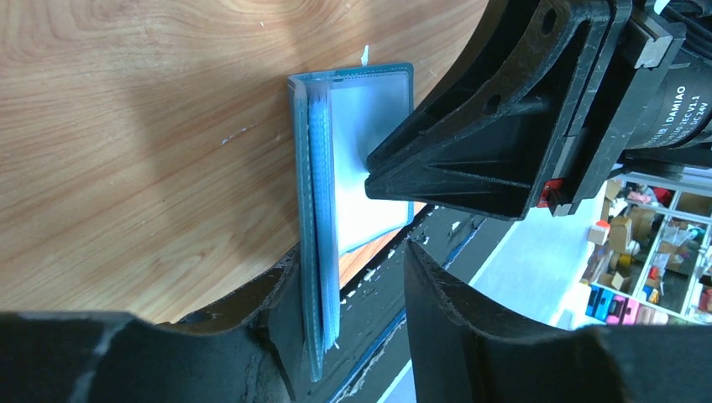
Tell me if point [166, 258] is farther away than point [514, 218]. Yes or no?
No.
Need depth of point [96, 69] from the camera. A rough figure will do. Write numbers in words.
One hundred twelve millimetres.
How much more remote from the camera is point [697, 240] than point [285, 388]? A rough figure will do. Write numbers in words.
Three thousand seven hundred eighty-eight millimetres.
Estimate how far from the lens point [117, 136] is. A rough figure will do. Write numbers in words.
One hundred twenty-one millimetres.
I'm checking: point [57, 34] further than 60 millimetres from the camera? Yes or no?
Yes.
